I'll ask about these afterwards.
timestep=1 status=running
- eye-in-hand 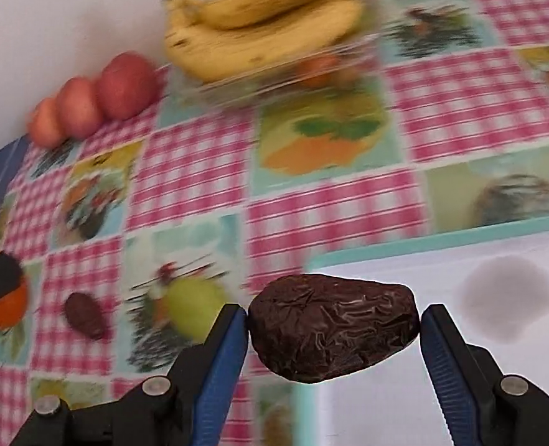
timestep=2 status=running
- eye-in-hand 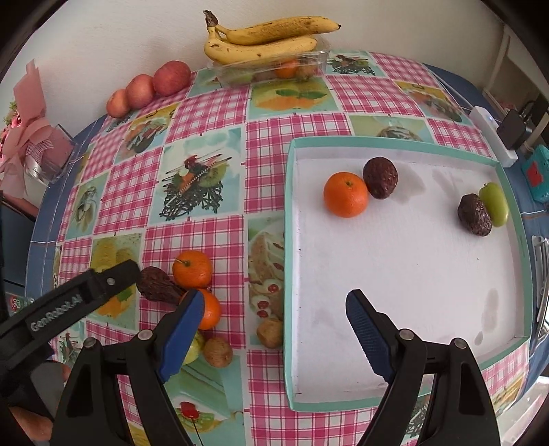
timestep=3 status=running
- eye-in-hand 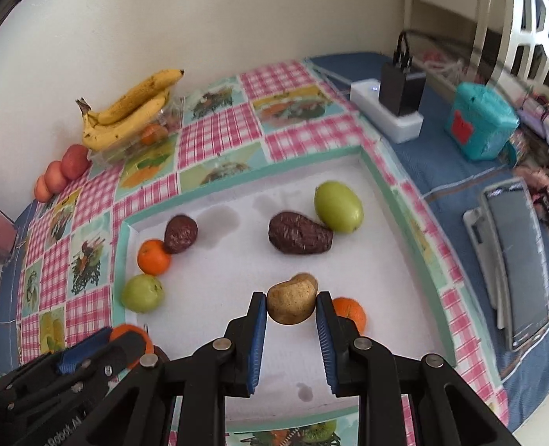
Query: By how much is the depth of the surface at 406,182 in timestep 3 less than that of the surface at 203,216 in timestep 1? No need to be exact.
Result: 61 millimeters
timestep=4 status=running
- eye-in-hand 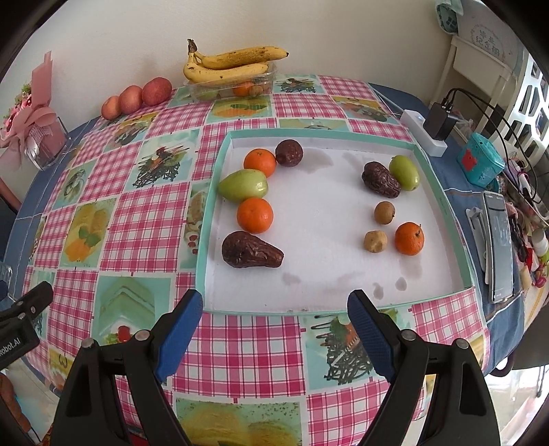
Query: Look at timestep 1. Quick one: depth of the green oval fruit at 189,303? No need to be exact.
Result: around 222 millimeters
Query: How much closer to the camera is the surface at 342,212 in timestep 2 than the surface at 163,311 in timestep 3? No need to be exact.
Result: 50 millimeters
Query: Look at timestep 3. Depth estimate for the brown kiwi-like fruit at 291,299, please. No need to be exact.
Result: around 106 millimeters
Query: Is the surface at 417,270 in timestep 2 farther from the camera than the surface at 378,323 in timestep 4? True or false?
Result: true
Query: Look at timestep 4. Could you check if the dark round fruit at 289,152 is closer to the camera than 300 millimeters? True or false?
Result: true
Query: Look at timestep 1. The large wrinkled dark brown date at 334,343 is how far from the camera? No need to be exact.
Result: around 103 millimeters
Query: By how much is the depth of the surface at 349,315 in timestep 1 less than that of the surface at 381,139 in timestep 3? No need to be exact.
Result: 149 millimeters
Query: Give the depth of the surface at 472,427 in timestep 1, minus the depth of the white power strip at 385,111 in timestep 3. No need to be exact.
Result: -190 millimeters
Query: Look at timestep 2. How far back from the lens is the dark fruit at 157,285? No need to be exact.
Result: around 159 millimeters
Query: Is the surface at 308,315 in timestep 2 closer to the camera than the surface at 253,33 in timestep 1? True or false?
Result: true
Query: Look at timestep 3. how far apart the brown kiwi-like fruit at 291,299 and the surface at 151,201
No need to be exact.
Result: around 251 millimeters
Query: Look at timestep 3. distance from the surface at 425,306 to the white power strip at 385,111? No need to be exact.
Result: around 227 millimeters
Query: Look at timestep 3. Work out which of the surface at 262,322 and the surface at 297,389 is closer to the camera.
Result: the surface at 262,322
